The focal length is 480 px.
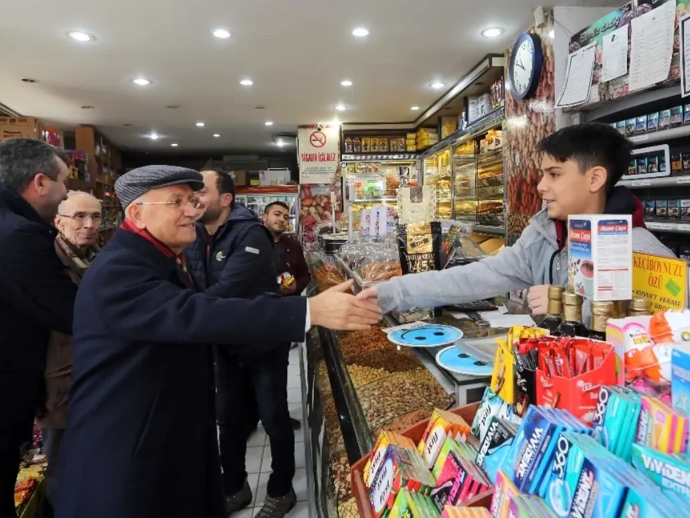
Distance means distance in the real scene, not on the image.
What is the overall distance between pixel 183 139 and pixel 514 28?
7.96 metres

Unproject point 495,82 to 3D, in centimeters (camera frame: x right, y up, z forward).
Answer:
(181, 214, 585)

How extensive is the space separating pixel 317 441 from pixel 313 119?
7.22m

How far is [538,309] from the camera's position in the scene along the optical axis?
149cm

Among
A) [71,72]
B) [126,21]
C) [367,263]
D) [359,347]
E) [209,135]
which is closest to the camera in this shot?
[359,347]

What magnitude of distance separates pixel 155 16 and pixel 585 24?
145 inches

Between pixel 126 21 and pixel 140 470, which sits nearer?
pixel 140 470

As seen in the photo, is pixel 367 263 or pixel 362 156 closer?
pixel 367 263

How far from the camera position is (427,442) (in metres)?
1.09

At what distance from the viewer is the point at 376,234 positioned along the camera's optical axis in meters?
3.32

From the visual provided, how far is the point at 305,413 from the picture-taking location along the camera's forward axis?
3.29m

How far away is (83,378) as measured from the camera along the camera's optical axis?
1.40 meters

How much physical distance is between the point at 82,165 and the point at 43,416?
728 cm

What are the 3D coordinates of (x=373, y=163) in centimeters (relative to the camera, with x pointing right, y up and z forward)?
(53, 182, 911)

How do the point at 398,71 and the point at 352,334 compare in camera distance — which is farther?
the point at 398,71

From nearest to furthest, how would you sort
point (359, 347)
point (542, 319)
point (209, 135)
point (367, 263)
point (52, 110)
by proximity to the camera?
point (542, 319) → point (359, 347) → point (367, 263) → point (52, 110) → point (209, 135)

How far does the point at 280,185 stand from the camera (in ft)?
28.6

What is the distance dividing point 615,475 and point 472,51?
5.40 m

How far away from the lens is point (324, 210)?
958 centimetres

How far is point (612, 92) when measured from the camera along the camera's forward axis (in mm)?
3493

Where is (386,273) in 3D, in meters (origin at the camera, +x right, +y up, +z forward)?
(0.21, -0.08, 2.46)

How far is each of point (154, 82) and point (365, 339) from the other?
5.25m

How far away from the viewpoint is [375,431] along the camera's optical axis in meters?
1.49
